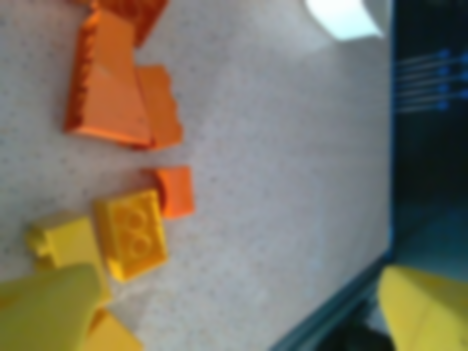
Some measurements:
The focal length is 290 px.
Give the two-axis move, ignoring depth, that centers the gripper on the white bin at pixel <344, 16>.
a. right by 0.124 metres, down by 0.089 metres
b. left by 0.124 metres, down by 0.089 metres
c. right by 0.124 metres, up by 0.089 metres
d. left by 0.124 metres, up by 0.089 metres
c
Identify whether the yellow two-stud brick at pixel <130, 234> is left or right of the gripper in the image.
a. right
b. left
b
